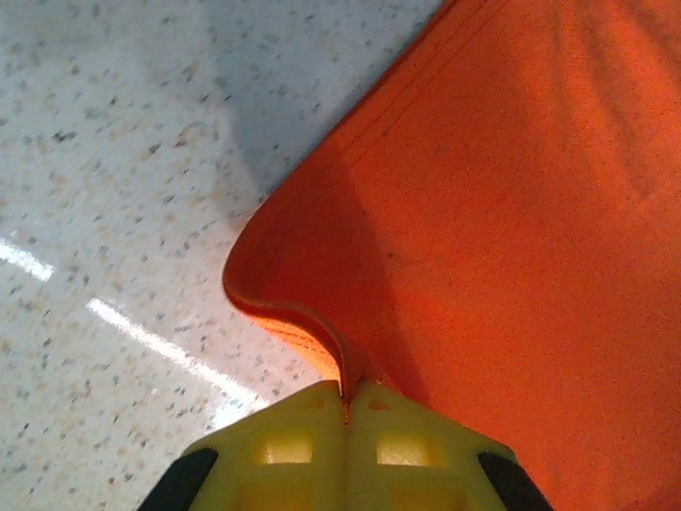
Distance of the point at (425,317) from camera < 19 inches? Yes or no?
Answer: yes
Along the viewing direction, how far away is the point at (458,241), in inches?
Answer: 7.4 inches
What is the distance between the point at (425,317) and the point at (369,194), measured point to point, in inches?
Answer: 2.6 inches
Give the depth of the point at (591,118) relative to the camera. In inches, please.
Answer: 7.5 inches
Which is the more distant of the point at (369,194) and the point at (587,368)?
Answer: the point at (587,368)
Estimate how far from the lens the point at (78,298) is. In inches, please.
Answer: 5.7 inches
